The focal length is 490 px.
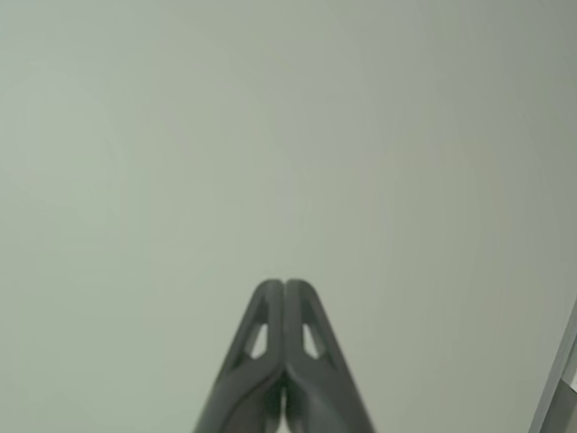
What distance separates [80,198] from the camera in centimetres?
72.0

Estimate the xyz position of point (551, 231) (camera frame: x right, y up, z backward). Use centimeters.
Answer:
(38.5, -2.1, -71.8)

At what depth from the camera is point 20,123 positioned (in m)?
0.675

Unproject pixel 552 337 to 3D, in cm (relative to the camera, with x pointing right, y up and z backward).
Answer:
(43.8, -20.0, -79.4)

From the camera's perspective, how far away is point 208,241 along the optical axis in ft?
2.436

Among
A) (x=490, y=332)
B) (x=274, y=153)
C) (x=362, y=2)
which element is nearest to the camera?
(x=362, y=2)

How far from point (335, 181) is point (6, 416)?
78.1 centimetres

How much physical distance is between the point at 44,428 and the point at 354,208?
29.22 inches

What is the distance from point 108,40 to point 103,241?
0.286m

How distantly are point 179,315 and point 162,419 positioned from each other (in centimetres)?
25.2

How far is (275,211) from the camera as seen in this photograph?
0.720 metres

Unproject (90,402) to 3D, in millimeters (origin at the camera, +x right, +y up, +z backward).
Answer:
(-373, -348, -887)

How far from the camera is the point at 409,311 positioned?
0.783 m

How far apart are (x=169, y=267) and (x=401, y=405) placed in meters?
0.485

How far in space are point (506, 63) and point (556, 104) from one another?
0.090 metres

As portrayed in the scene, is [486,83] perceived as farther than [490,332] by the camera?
No

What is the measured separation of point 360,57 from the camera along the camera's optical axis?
2.077 feet

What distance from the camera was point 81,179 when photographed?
70.8cm

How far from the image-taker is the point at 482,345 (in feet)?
2.642

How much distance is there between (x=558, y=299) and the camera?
76.4 centimetres

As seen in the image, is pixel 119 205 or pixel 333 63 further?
pixel 119 205

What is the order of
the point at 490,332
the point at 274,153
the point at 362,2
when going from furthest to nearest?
the point at 490,332
the point at 274,153
the point at 362,2
